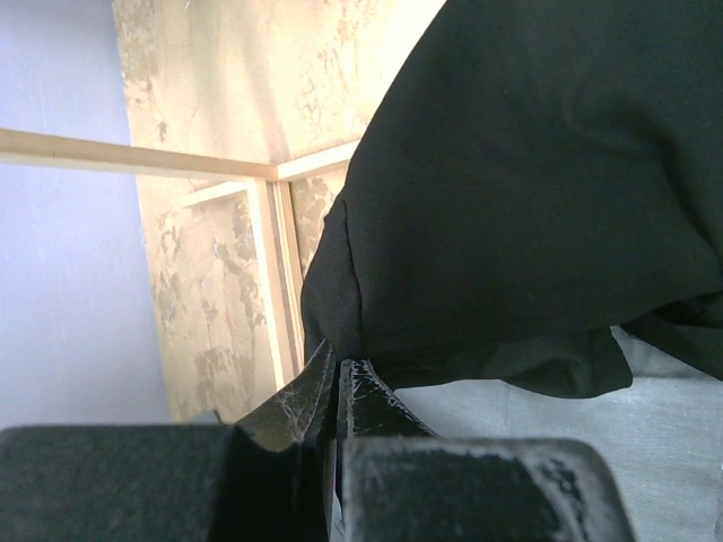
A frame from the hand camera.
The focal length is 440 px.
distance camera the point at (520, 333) 7.3 inches.
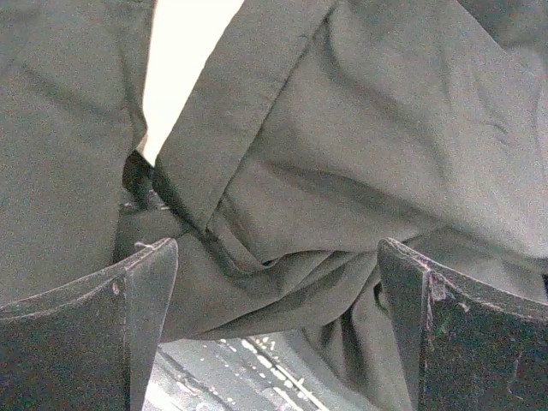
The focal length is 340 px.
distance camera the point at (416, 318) 4.3 inches.
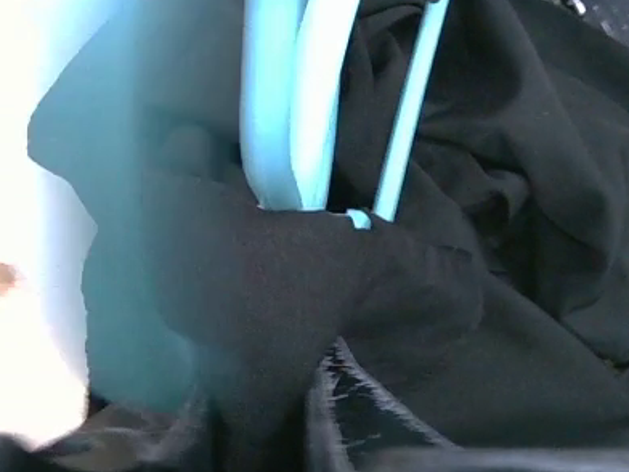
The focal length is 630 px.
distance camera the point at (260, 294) 4.2 inches.
